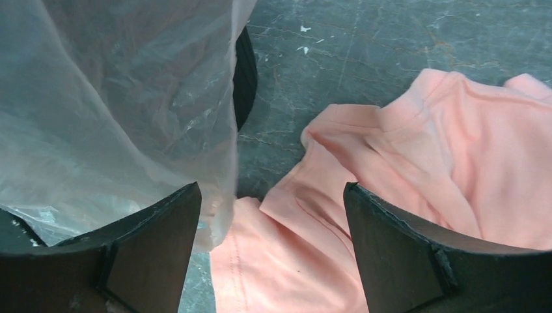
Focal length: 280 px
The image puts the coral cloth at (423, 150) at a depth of 8.5 in.
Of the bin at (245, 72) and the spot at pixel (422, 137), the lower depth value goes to the spot at pixel (422, 137).
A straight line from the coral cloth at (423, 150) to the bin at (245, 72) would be 6.9 in long.
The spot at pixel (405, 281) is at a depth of 3.1 in.
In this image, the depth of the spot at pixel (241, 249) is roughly 10.1 in.
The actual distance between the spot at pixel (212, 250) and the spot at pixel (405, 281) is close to 8.3 in.
